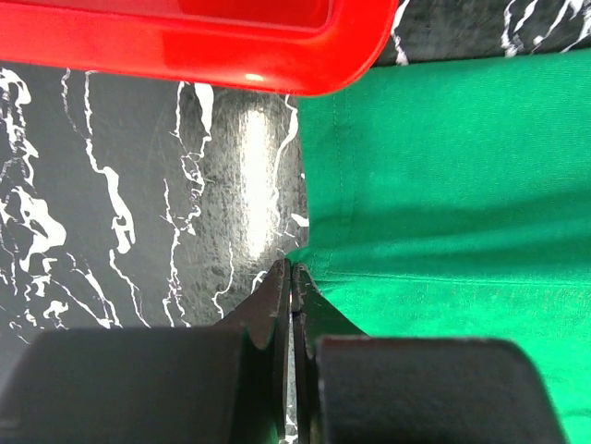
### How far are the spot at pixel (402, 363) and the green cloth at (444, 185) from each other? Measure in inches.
6.1 in

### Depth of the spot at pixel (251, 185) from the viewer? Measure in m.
0.188 m

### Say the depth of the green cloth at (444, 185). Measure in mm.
170 mm

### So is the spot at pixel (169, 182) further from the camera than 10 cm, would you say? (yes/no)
yes

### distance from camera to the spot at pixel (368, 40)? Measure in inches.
3.3 in

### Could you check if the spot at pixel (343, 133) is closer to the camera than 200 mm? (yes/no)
yes

